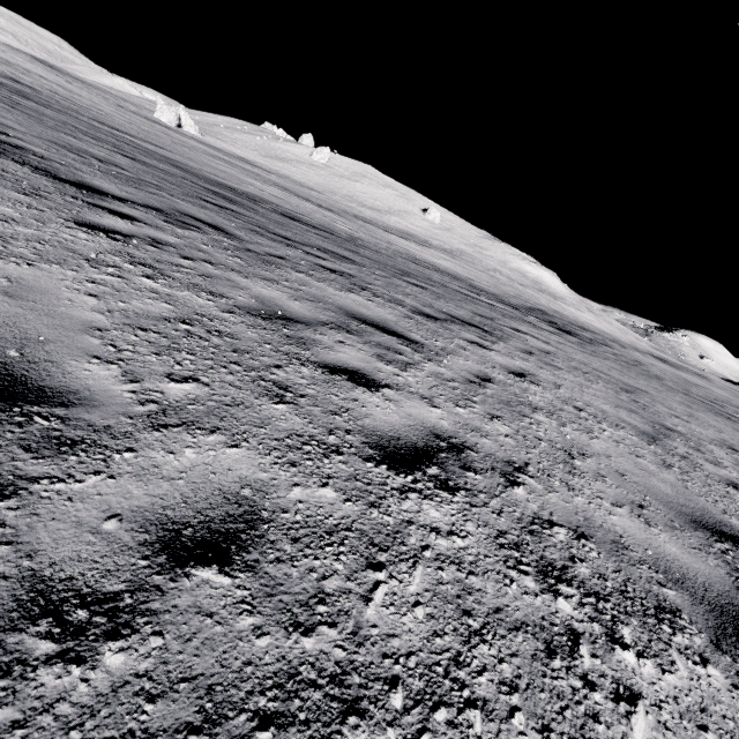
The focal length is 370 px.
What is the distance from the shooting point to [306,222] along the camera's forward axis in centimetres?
1514

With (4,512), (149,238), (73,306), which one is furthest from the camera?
(149,238)

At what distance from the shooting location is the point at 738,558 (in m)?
3.09

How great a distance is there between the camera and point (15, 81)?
62.6ft

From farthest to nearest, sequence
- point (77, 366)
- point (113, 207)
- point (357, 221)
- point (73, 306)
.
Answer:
1. point (357, 221)
2. point (113, 207)
3. point (73, 306)
4. point (77, 366)

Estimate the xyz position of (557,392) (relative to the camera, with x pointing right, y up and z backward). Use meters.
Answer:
(3.00, -0.36, -5.90)

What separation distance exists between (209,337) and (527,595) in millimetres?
2575

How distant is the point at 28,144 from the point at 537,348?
442 inches

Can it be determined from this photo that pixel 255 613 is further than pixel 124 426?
No

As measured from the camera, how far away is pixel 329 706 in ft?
3.50

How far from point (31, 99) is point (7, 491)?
67.8ft

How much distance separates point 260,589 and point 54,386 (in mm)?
1364

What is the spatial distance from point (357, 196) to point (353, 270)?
2328 inches

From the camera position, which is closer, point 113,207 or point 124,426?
point 124,426

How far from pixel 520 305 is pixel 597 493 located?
2308cm

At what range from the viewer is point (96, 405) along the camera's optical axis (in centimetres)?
172

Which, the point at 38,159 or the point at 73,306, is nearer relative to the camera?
the point at 73,306

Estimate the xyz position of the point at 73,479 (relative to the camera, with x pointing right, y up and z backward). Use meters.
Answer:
(-1.09, -0.41, -1.36)

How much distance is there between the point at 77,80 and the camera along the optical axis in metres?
44.5

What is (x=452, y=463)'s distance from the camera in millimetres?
2576

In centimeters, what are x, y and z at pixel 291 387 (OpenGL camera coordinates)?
(-55, -13, -262)

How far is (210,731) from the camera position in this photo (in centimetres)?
92

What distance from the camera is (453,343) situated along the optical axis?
6.00 m
